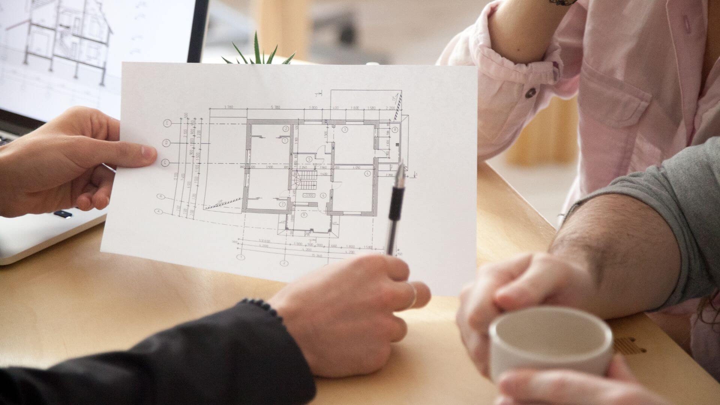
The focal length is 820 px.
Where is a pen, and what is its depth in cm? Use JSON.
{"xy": [395, 207], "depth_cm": 62.4}
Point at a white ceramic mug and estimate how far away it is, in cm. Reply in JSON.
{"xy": [550, 341], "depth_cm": 50.3}
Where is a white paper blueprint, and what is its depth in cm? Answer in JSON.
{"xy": [297, 166], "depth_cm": 72.7}
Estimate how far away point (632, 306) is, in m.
0.681
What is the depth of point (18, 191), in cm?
77.8
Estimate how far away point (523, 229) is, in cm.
83.7
